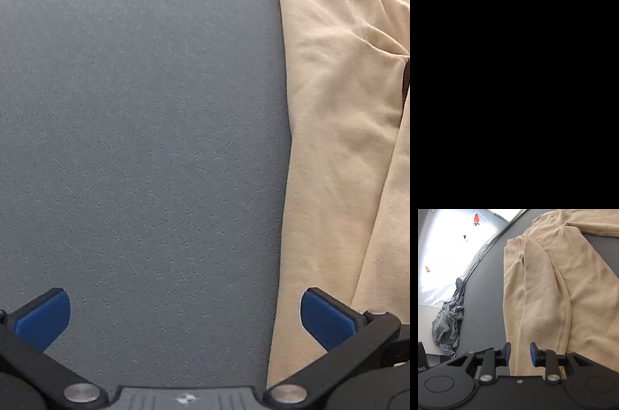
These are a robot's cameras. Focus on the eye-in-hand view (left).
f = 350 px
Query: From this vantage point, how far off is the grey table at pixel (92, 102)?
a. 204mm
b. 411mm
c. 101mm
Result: a.
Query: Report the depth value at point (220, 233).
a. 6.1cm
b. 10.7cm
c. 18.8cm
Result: c.
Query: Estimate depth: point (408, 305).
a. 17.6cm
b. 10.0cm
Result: a.
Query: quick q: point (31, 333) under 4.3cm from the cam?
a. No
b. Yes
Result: a.
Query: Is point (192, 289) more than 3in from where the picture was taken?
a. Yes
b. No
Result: a.
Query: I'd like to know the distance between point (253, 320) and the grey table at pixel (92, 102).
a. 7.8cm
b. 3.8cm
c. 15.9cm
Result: c.
